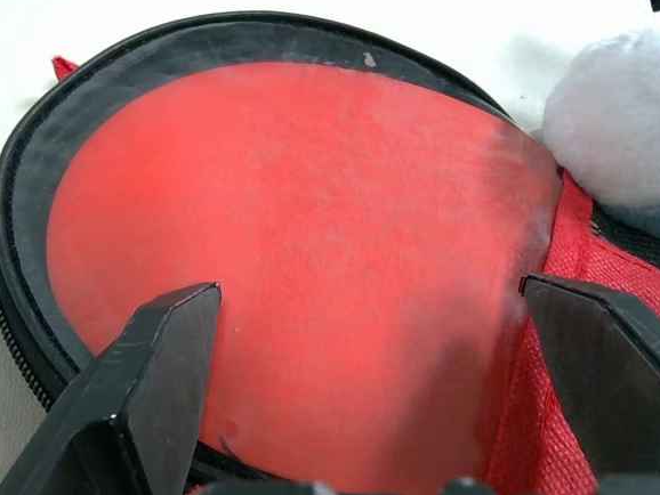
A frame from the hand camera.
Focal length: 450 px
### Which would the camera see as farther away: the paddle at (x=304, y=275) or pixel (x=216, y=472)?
The paddle at (x=304, y=275).

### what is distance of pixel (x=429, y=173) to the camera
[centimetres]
14.9 centimetres.

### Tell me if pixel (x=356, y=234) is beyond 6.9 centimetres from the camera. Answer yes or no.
Yes.

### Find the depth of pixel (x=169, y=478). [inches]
2.7 inches.

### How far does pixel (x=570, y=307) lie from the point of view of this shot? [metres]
0.086 metres.

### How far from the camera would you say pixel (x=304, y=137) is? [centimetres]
15.1 centimetres.

